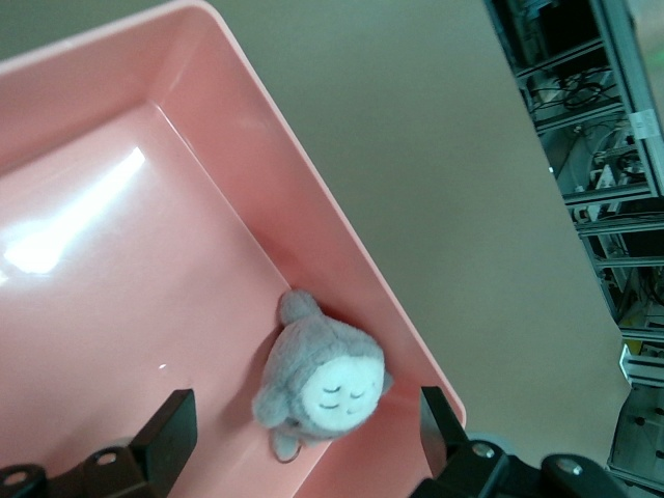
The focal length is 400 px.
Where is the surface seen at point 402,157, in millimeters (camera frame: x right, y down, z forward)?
(71, -98, 421)

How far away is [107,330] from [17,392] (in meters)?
0.052

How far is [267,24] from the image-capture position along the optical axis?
331 mm

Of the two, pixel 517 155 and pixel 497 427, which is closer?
pixel 497 427

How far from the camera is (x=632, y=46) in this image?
0.843 meters

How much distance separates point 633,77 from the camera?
34.45 inches

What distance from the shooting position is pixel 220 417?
0.931ft

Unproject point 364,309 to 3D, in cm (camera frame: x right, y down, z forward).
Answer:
(2.2, 4.2, 28.6)

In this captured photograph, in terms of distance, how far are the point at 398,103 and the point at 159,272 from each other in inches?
11.68

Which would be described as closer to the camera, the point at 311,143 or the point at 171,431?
the point at 171,431

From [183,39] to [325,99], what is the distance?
0.171 metres

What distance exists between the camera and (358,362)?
0.896ft

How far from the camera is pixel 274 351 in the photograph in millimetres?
277

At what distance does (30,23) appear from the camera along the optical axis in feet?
0.765

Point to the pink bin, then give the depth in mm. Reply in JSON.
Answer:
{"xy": [105, 259], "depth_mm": 246}

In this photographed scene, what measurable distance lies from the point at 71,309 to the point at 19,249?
43mm

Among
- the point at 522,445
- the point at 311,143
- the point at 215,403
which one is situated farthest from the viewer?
the point at 522,445

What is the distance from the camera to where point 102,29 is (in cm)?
16.4
